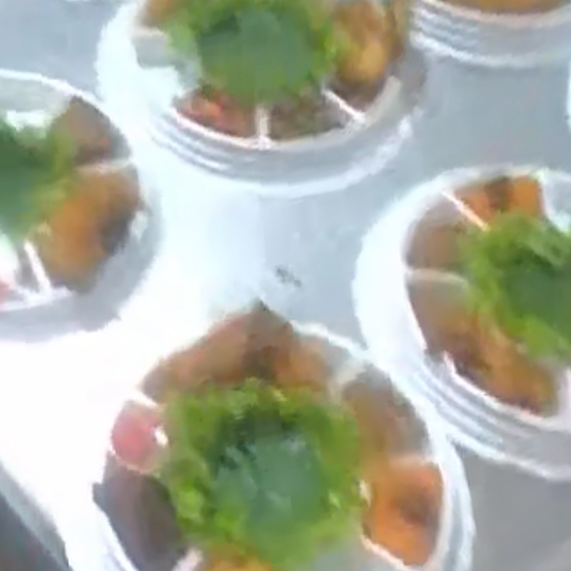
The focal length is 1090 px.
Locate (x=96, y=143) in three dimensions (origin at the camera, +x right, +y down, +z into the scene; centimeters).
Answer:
(-12.7, -9.5, 72.7)

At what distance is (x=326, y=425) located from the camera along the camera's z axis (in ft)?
2.064

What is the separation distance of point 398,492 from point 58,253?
0.830ft

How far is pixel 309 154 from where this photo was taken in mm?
759

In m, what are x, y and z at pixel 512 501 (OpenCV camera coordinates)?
(0.130, 0.126, 0.648)

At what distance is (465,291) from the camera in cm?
69.7

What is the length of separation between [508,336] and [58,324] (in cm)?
27.8

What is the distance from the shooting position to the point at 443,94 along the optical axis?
0.840 metres

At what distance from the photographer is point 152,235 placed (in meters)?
0.674

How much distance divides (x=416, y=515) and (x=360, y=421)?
6.1 cm

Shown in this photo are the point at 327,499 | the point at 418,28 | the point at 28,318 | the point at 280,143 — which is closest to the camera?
the point at 327,499

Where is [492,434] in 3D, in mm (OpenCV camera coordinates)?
(121, 89, 663)

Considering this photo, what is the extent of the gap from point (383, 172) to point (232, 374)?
0.256 metres

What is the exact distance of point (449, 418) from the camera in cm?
66.6

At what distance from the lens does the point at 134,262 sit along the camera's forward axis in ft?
2.191

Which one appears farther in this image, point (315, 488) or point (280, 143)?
point (280, 143)

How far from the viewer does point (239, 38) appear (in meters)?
0.849

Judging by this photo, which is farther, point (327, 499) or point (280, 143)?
point (280, 143)

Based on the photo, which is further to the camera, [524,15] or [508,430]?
[524,15]

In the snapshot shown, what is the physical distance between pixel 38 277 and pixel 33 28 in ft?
0.838

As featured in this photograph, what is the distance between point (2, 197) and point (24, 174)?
21 mm

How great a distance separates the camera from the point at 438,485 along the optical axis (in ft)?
2.021

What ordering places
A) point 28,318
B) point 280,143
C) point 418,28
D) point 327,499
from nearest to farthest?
point 327,499, point 28,318, point 280,143, point 418,28
